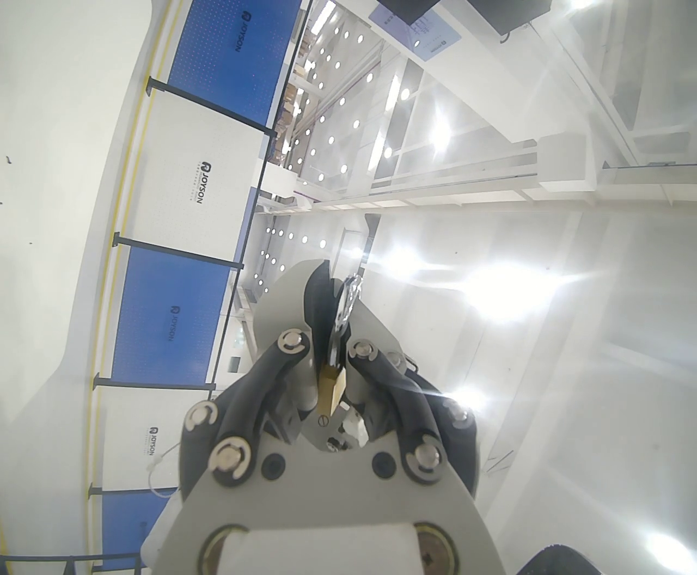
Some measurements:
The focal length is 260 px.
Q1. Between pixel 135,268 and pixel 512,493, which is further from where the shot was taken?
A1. Pixel 512,493 is further away.

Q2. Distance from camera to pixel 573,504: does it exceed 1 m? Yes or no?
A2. yes

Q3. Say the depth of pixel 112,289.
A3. 2.42 m or so.

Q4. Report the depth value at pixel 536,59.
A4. Depth: 2.71 m.

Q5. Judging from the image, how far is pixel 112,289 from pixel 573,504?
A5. It comes to 5.29 m.

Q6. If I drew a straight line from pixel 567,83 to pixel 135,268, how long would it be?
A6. Roughly 5.32 m in a straight line.

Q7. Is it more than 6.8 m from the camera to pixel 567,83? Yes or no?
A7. no

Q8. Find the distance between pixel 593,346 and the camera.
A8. The depth is 2.91 m.

